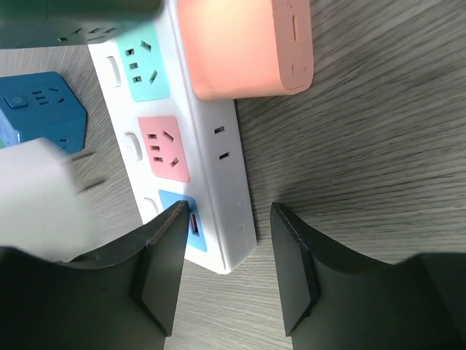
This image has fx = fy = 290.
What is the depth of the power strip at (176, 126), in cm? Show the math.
Real size ≈ 12.5 cm
Edge pixels: (145, 25), (222, 273)
Size in pixels = √((222 − 145)² + (273 − 25)²) = 260 px
Distance = focal length × real size / size in pixels = 290 × 12.5 / 260 = 13.9 cm
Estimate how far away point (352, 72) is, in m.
0.103
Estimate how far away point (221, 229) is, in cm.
14.3
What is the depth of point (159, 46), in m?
0.118
